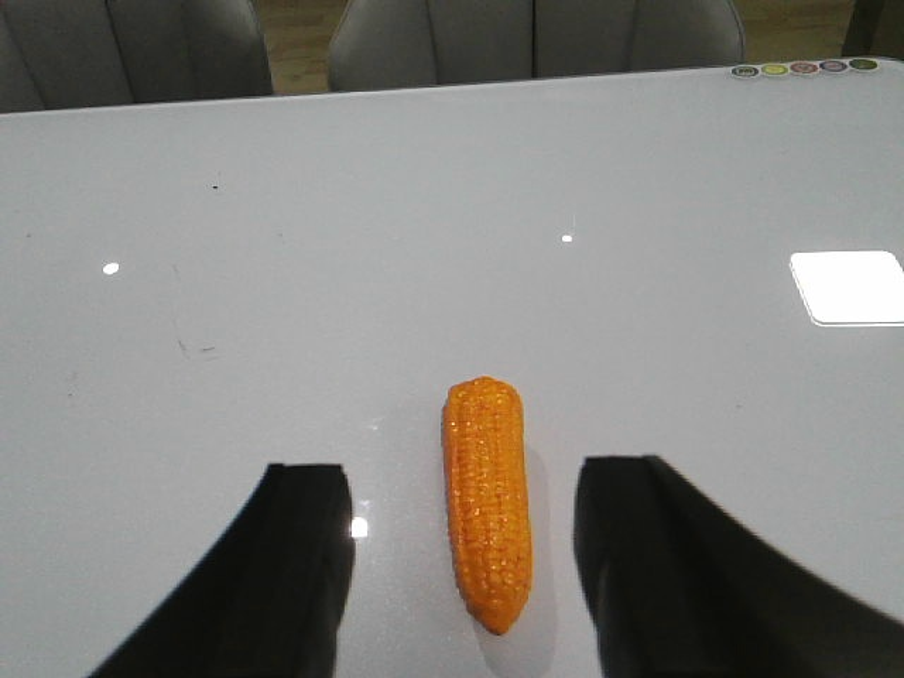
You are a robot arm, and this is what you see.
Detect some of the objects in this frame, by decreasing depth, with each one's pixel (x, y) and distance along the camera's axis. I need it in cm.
- gray chair: [55, 54]; 103.7 cm
- gray chair: [376, 44]; 84.9 cm
- small round colored disc: [769, 69]; 73.7 cm
- small round colored disc: [858, 64]; 72.7 cm
- orange toy carrot: [482, 423]; 37.0 cm

